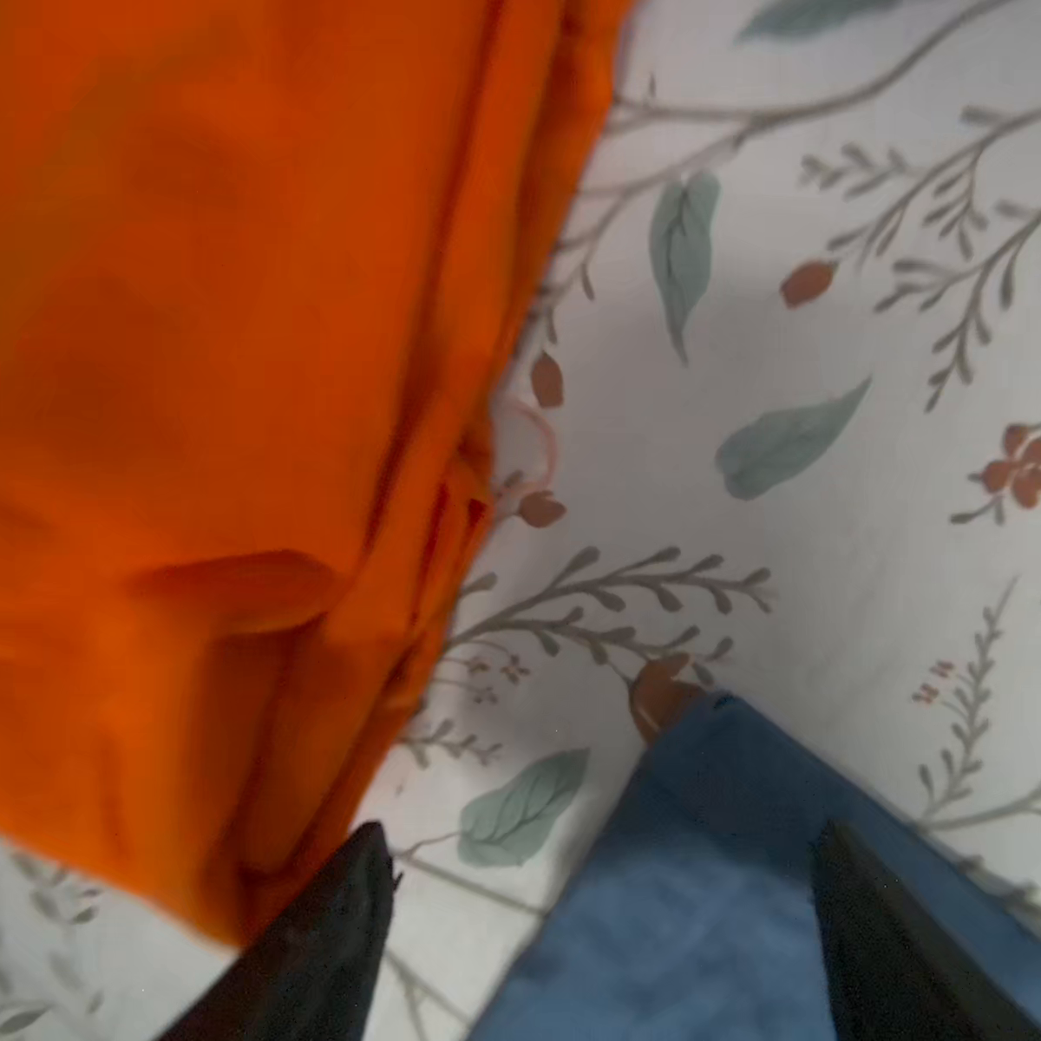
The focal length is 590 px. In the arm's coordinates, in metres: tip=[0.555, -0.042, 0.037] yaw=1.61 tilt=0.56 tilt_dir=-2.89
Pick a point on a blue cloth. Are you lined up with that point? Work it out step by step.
Blue cloth: pixel (676, 948)
Going straight down, the gripper lands at: (604, 816)
Error right in the image ≈ 0.013 m
Error up in the image ≈ -0.022 m
Image right, in the arm's axes = (cos(yaw), sin(yaw)) = (cos(1.61), sin(1.61)) = (-0.039, 0.999)
Image up, in the arm's axes = (-sin(yaw), cos(yaw)) = (-0.999, -0.039)
Move = error right · image right + error up · image up = 0.013 · (-0.039, 0.999) + (-0.022) · (-0.999, -0.039) = (0.021, 0.014) m
Target = tip + move = (0.555, -0.042) + (0.021, 0.014) = (0.576, -0.028) m
Distance to move = √(0.021² + 0.014²) = 0.025 m
Lined up (within 0.02 m)? 0.025 ≥ 0.02, so no
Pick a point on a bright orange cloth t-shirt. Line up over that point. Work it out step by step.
Bright orange cloth t-shirt: pixel (160, 244)
Going straight down, the gripper lands at: (604, 816)
Error right in the image ≈ -0.060 m
Error up in the image ≈ 0.087 m
Image right, in the arm's axes = (cos(yaw), sin(yaw)) = (cos(1.61), sin(1.61)) = (-0.039, 0.999)
Image up, in the arm's axes = (-sin(yaw), cos(yaw)) = (-0.999, -0.039)
Move = error right · image right + error up · image up = -0.060 · (-0.039, 0.999) + 0.087 · (-0.999, -0.039) = (-0.085, -0.063) m
Target = tip + move = (0.555, -0.042) + (-0.085, -0.063) = (0.470, -0.105) m
Distance to move = √((-0.085)² + (-0.063)²) = 0.106 m
Lined up before the move (within 0.02 m)? 0.106 ≥ 0.02, so no
